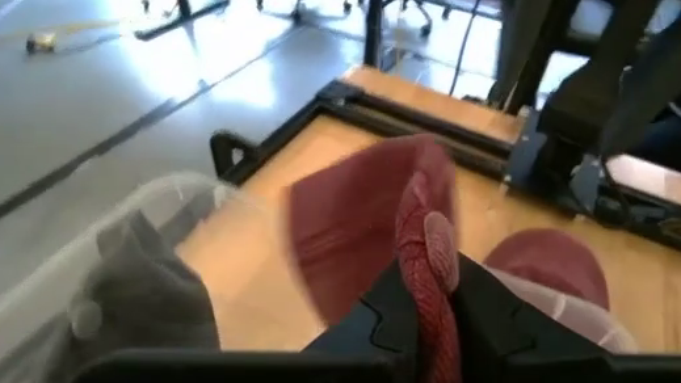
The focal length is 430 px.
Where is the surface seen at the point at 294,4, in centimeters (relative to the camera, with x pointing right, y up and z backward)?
(-31.0, 128.9, -296.8)

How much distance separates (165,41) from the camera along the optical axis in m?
2.577

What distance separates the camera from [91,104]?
210.9cm

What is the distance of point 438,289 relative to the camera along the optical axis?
7.8 centimetres

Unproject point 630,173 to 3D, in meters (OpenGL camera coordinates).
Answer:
(0.439, 0.027, -0.606)

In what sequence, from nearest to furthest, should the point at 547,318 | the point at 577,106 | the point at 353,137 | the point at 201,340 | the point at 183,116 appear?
1. the point at 547,318
2. the point at 201,340
3. the point at 577,106
4. the point at 353,137
5. the point at 183,116

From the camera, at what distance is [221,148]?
0.590m

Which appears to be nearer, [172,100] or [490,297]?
[490,297]

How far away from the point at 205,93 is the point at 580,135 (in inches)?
80.66

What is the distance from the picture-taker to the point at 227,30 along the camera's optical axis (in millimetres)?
2712

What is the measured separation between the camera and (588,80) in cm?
46.4

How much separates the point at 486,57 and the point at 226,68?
1.598 m

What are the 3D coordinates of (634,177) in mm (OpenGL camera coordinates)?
(440, 21, -598)

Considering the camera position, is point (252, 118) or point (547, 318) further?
point (252, 118)

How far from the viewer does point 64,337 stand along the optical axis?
0.656 ft

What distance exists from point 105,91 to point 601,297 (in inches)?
92.62

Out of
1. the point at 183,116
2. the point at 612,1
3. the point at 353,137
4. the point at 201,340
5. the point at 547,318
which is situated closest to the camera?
the point at 547,318

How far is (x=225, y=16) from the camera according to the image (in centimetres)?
286.0

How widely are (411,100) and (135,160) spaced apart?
1.505m

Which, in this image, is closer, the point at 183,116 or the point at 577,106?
the point at 577,106

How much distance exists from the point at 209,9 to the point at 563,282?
2.949 metres

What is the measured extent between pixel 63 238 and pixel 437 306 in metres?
1.786

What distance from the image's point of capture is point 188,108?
2.131 metres
